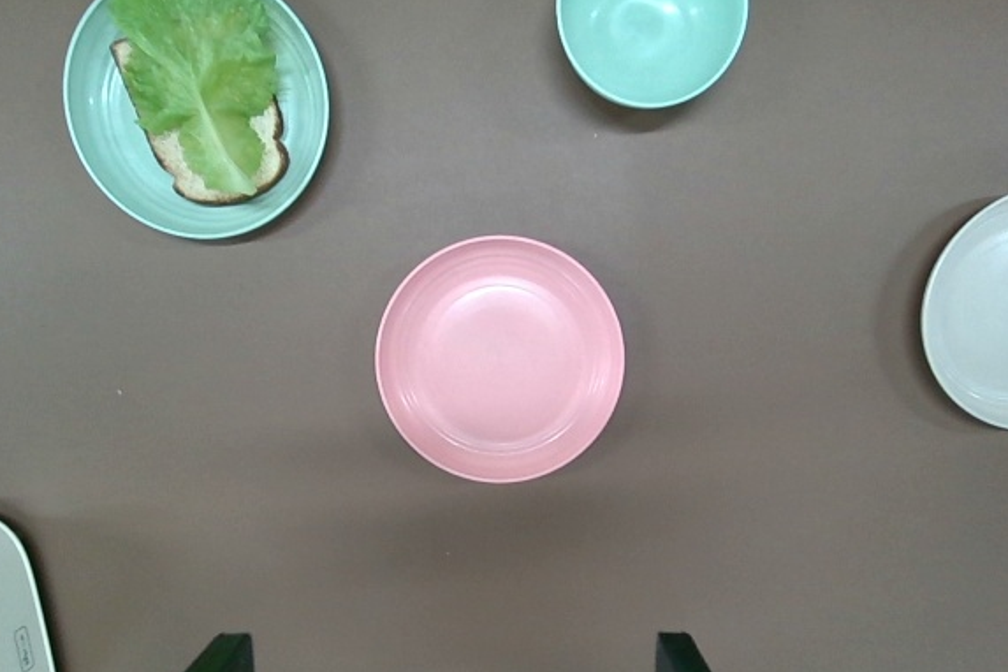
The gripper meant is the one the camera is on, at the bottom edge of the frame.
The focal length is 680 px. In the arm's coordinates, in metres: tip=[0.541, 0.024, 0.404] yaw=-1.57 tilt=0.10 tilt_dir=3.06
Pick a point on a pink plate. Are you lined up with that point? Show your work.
Pink plate: at (500, 359)
Where the gripper would land: (491, 373)
Error right in the picture ≈ 0.008 m
Error up in the picture ≈ 0.011 m
Picture right, in the arm's axes = (cos(yaw), sin(yaw)) = (cos(-1.57), sin(-1.57)) = (0.001, -1.000)
Picture up, in the arm's axes = (-sin(yaw), cos(yaw)) = (1.000, 0.001)
Move = error right × picture right + error up × picture up = 0.008 × (0.001, -1.000) + 0.011 × (1.000, 0.001) = (0.011, -0.008) m
Goal = tip + move = (0.541, 0.024) + (0.011, -0.008) = (0.552, 0.016) m
Length of the move = √(0.011² + (-0.008)²) = 0.014 m
Lined up (within 0.02 m)? 0.014 < 0.02, so yes
